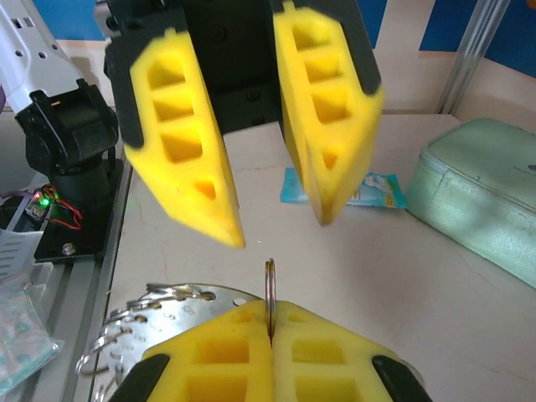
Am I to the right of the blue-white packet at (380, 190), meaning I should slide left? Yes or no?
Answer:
No.
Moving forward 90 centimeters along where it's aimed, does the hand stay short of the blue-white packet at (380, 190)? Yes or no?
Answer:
No.
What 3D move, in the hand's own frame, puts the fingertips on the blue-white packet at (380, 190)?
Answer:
16.0 centimeters to the right, 12.8 centimeters down, 36.5 centimeters forward.
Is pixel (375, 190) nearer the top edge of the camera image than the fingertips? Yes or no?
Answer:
Yes.
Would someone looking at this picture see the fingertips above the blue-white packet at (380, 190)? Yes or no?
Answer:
No.
